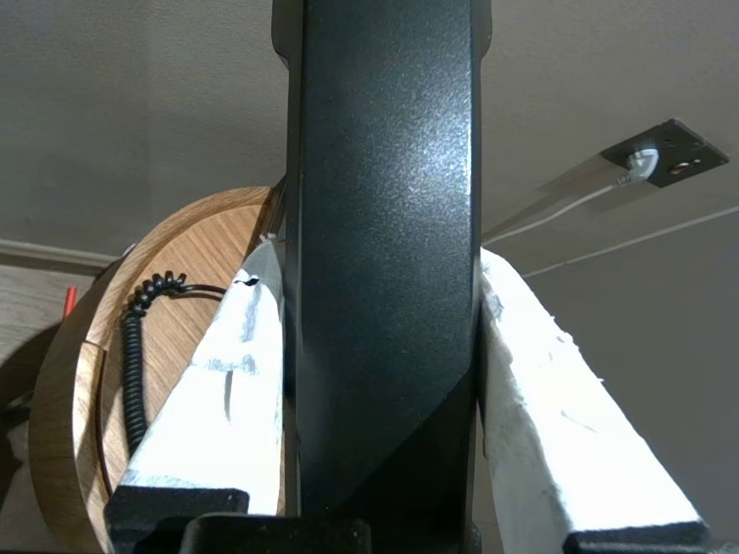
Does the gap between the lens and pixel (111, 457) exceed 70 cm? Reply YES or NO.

NO

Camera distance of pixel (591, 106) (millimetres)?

Approximately 626 mm.

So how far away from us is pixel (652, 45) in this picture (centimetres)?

About 53.6 cm.

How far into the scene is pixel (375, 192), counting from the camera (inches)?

3.6 in, roughly.

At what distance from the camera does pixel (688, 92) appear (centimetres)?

Roughly 60.4 cm from the viewpoint.

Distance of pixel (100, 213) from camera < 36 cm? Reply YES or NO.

NO

